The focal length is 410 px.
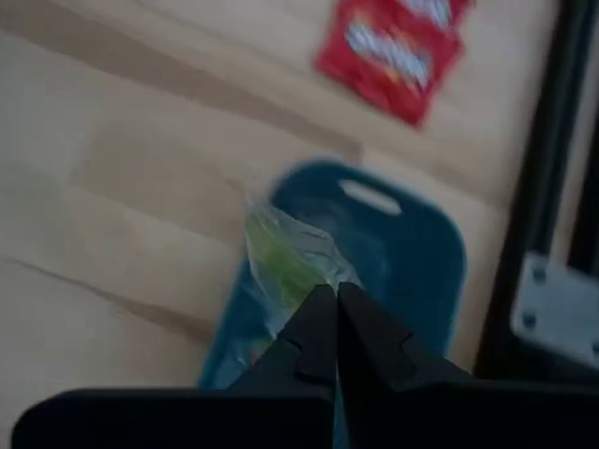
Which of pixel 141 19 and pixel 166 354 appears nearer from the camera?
pixel 166 354

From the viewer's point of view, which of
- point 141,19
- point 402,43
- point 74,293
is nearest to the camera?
point 74,293

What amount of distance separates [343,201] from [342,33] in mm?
115

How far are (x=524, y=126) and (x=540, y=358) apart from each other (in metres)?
0.168

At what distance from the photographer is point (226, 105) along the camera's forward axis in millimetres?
242

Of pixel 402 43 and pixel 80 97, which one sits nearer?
pixel 80 97

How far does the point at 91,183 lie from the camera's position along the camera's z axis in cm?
21.7

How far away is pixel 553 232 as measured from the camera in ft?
0.874

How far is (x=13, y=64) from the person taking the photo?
21.5 cm

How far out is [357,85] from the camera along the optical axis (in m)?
0.263

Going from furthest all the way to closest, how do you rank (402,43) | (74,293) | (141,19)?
(402,43), (141,19), (74,293)

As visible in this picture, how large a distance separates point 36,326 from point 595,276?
1.103 ft

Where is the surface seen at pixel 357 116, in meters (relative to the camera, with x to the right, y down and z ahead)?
(0.037, -0.070, 0.263)

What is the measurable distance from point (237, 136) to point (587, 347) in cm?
21.6

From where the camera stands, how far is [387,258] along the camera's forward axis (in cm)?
24.1

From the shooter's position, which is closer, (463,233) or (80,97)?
(80,97)

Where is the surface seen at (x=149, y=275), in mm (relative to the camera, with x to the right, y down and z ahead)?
(-82, 28, 218)

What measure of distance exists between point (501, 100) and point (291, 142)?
16.0 cm

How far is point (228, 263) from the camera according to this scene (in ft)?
0.754

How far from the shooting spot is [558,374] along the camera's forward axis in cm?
20.2

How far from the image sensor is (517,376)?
0.730ft

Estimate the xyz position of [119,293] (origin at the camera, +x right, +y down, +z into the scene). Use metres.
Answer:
(-0.097, 0.037, 0.213)
